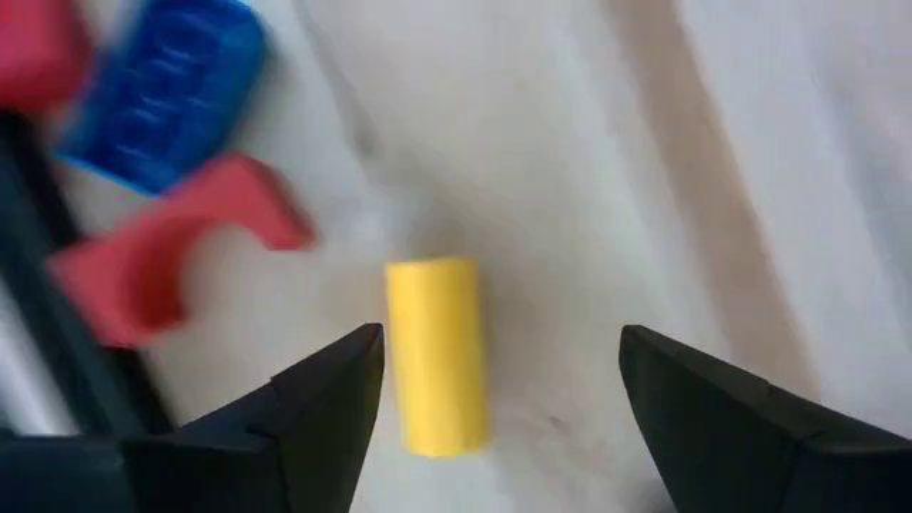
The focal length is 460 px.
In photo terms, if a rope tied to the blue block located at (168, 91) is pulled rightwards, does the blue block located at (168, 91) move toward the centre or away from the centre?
Toward the centre

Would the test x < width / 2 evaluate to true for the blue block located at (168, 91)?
Yes

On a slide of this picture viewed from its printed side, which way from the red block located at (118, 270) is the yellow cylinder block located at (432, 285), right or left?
Right

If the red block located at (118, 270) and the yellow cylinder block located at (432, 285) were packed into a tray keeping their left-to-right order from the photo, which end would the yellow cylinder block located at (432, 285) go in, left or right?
Right

